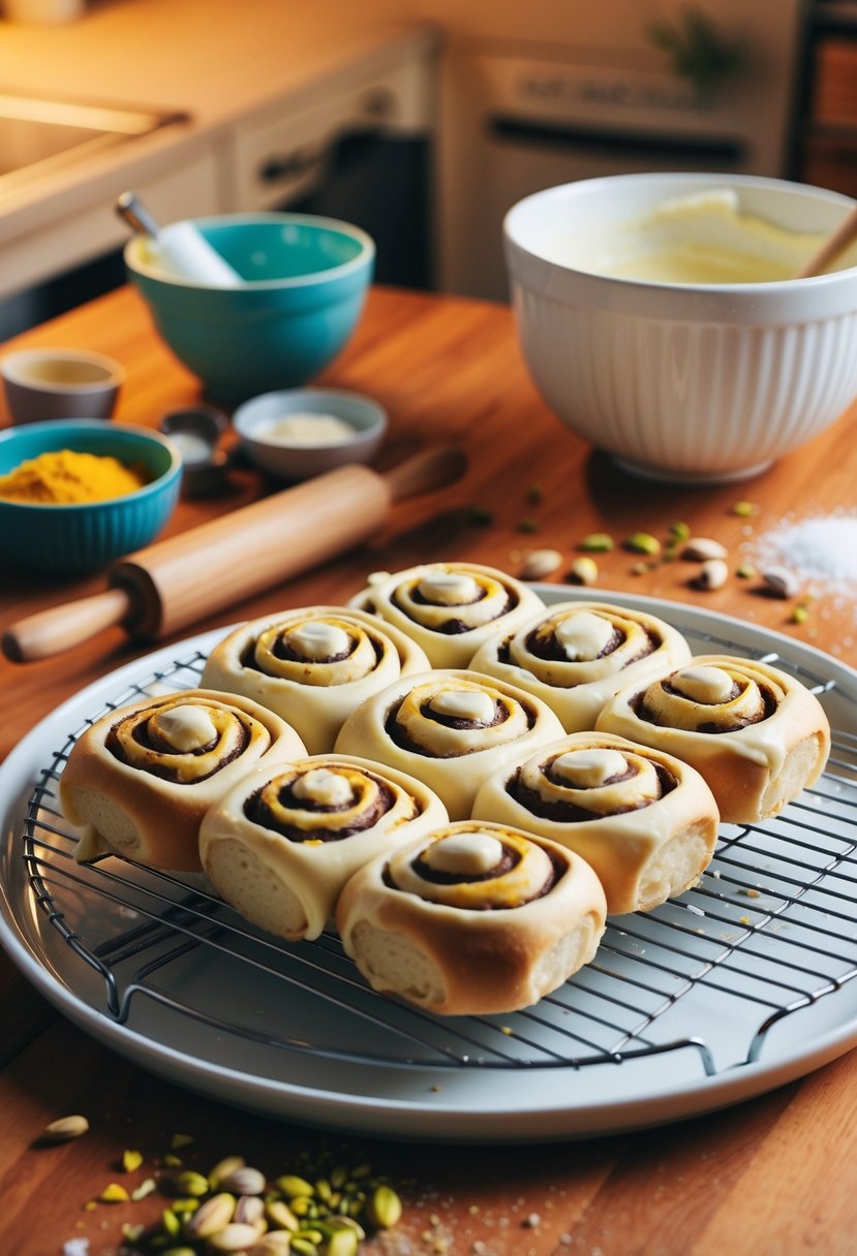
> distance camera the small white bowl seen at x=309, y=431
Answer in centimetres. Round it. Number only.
107
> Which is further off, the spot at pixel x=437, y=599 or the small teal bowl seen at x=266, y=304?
small teal bowl seen at x=266, y=304
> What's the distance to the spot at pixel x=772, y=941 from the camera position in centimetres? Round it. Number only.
78
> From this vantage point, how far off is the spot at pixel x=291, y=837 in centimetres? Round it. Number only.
76
